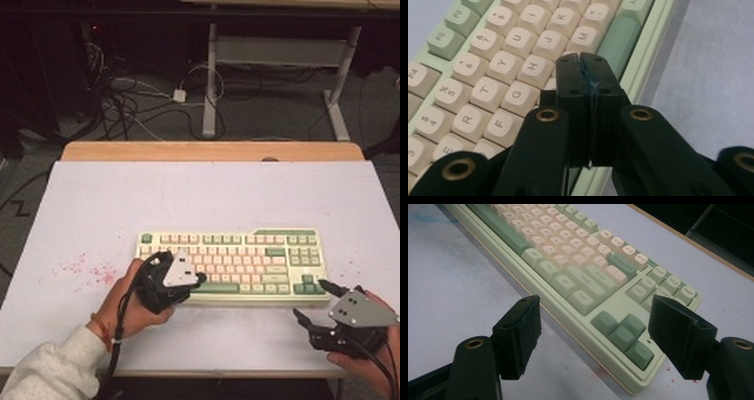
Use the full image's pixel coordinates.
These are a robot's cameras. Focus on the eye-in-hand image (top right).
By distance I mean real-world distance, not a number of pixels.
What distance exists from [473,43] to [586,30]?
69 mm

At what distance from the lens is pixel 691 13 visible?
0.185 m

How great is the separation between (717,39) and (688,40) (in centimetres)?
1.8

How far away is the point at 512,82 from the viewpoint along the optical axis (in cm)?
15.1

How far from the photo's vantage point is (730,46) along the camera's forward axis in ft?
0.559

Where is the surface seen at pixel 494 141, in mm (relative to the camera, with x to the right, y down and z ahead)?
(-45, 23, 134)

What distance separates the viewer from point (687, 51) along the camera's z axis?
17.3cm

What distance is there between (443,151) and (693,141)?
13.5cm

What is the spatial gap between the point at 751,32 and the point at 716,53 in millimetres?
27

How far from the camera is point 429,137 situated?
13.8cm

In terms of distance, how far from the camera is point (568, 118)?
77 millimetres

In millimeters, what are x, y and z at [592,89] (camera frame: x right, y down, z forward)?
(4, -3, 87)

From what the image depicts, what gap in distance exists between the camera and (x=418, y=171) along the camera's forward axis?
0.430 ft

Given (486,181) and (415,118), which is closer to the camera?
(486,181)

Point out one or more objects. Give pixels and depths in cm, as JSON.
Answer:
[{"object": "green space bar", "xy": [619, 35], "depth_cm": 15.1}]

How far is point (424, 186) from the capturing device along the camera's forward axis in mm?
55

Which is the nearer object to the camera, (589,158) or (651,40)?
(589,158)

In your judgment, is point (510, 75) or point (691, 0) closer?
point (510, 75)
